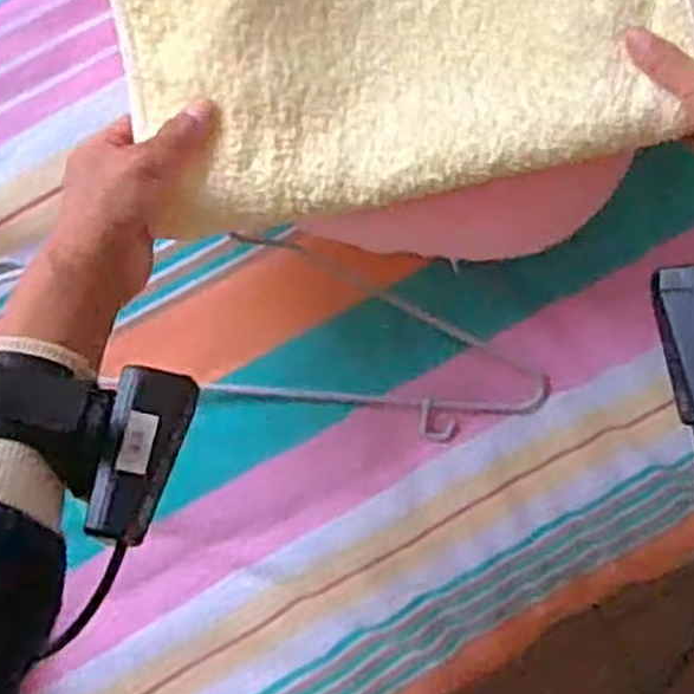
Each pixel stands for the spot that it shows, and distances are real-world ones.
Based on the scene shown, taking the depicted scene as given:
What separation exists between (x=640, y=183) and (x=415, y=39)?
17.9 centimetres

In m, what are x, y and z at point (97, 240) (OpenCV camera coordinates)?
(-0.114, -0.051, 0.422)

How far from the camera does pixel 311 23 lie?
0.469 metres

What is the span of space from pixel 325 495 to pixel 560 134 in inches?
11.96

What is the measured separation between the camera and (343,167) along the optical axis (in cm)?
47.8

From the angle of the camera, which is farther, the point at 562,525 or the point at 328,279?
the point at 562,525

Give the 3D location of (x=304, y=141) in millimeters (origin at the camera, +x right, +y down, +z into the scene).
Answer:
(-23, -112, 477)

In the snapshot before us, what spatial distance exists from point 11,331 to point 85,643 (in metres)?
0.319

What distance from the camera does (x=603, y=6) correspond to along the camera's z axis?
0.455m

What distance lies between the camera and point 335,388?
0.609 meters

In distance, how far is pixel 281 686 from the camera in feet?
2.232

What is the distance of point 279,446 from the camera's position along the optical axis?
2.050 ft

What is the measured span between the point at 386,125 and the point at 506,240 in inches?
4.79

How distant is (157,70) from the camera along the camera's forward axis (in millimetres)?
471

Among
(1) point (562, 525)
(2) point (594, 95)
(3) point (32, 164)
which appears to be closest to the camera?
(2) point (594, 95)

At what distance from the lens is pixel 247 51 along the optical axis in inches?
18.30

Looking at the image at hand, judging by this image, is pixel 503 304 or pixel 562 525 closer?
pixel 503 304

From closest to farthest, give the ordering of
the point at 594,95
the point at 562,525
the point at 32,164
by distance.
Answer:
the point at 594,95 < the point at 32,164 < the point at 562,525

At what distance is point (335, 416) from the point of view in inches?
24.40

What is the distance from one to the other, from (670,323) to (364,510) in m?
0.305

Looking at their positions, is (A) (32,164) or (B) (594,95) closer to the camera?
(B) (594,95)

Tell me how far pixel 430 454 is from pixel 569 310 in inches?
5.41

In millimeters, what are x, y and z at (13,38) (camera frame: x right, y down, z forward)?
(-206, -192, 547)
